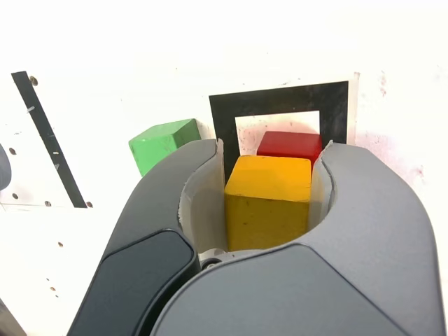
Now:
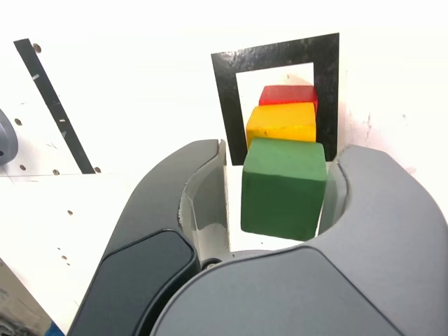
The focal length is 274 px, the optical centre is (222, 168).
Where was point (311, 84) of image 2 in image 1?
[317, 132]
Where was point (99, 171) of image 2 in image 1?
[91, 206]
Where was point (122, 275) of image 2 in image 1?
on the gripper
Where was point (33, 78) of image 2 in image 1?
[28, 109]
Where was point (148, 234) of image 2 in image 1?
on the gripper
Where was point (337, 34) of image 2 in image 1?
[346, 82]
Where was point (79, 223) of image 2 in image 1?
[68, 255]
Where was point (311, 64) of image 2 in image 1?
[317, 112]
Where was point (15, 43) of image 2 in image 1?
[13, 74]
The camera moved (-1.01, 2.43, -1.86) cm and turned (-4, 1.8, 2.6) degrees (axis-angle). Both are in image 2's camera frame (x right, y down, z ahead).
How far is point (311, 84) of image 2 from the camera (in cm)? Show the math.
In image 1: (317, 132)
Lens distortion: small
Corrected for the turn = (317, 132) rotated by (4, -1.8, -2.6) degrees = (306, 109)
Disparity in y = 109 − 84 = 25 px
Pixels from centre = 109 − 168 = -59 px
Depth = (focal length × move down − pixels from centre × move ahead) ÷ disparity = (274 × 2.43 − (-59) × (-1.86)) ÷ 25 = (665.82 − 109.74) ÷ 25 = 556.08 ÷ 25 = 22.2 cm
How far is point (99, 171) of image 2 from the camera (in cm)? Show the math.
In image 1: (91, 206)
Lens distortion: small
Corrected for the turn = (91, 206) rotated by (4, -1.8, -2.6) degrees = (83, 193)
Disparity in y = 193 − 171 = 22 px
Pixels from centre = 193 − 168 = 25 px
Depth = (focal length × move down − pixels from centre × move ahead) ÷ disparity = (274 × 2.43 − 25 × (-1.86)) ÷ 22 = (665.82 − (-46.5)) ÷ 22 = 712.32 ÷ 22 = 32.4 cm
